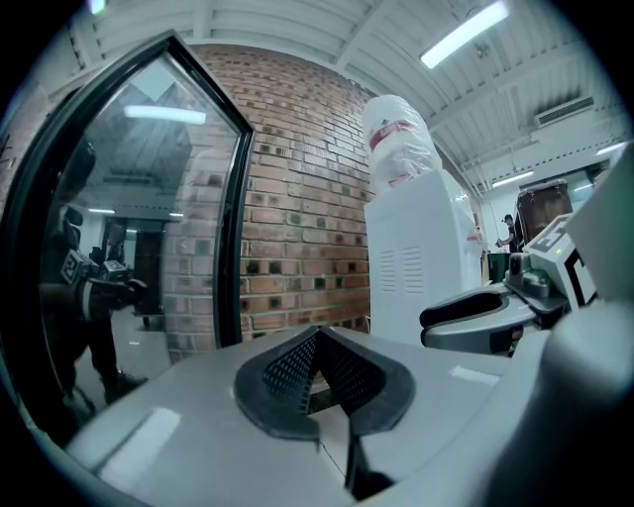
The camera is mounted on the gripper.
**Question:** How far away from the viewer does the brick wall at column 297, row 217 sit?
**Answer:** 55.1 centimeters

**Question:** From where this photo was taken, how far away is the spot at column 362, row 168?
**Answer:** 74.3 centimeters

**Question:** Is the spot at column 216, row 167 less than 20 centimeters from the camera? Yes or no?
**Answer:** No

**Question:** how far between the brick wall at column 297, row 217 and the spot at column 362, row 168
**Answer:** 50.2 centimeters

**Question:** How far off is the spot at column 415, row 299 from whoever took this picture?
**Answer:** 32.0 centimeters

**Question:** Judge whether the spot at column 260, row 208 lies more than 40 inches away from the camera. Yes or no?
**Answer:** No

